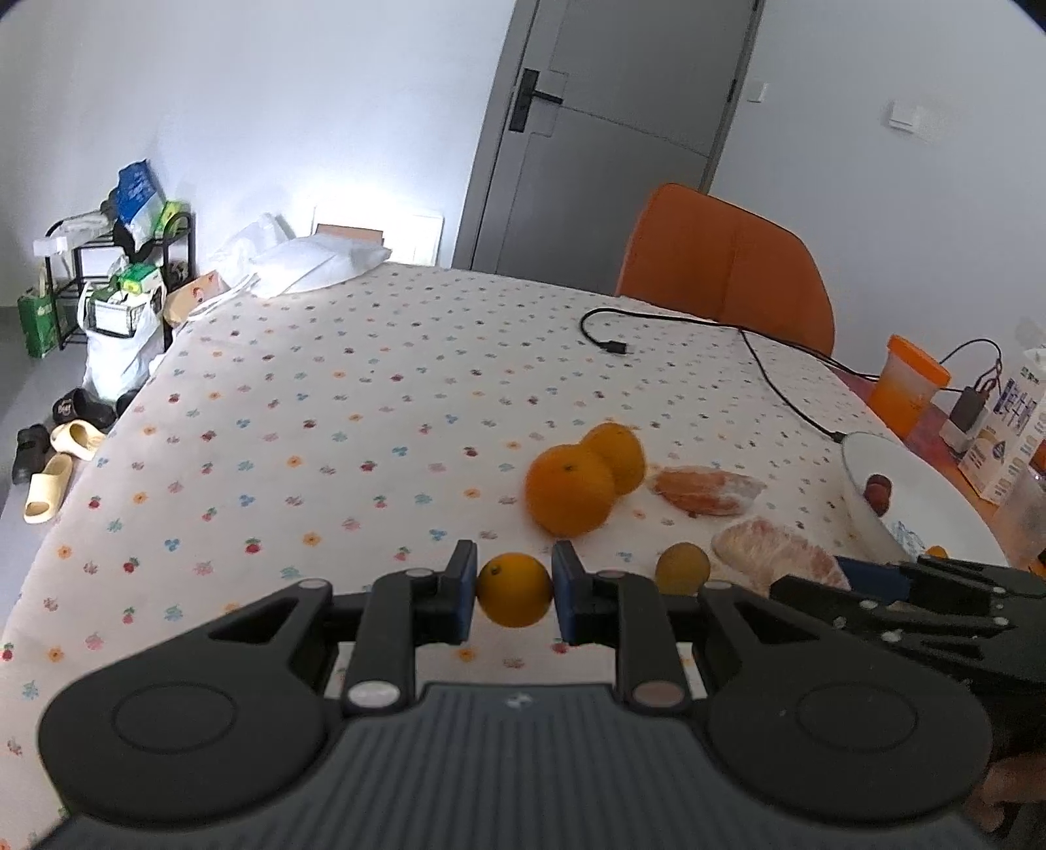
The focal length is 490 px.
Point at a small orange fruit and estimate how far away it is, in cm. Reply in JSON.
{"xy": [514, 594], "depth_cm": 12.6}
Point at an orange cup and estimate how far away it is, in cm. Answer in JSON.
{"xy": [912, 386], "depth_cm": 45.2}
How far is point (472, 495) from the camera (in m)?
0.23
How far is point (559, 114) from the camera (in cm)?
138.7
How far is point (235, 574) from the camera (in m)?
0.16
